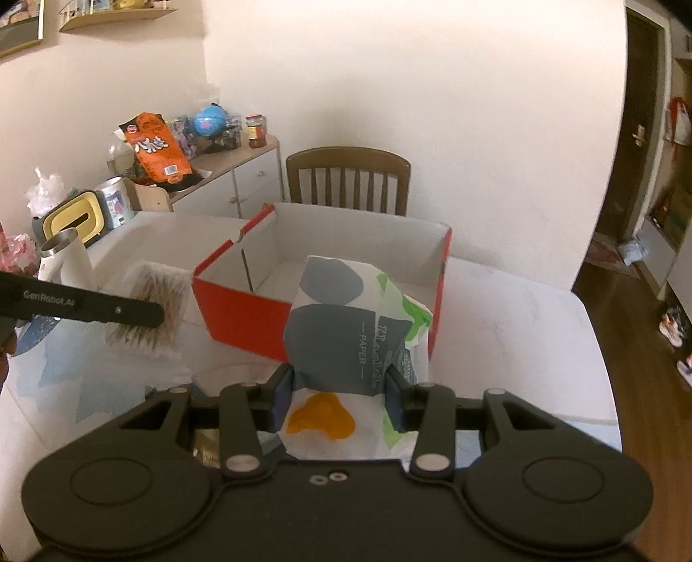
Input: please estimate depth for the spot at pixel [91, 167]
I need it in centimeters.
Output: 74.8 cm
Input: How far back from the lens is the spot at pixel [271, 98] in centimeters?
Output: 109.7 cm
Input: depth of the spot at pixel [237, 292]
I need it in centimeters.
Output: 32.6 cm
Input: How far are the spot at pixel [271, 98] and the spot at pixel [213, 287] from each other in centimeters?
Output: 109.3 cm
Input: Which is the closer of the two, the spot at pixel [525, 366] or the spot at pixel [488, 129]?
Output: the spot at pixel [525, 366]
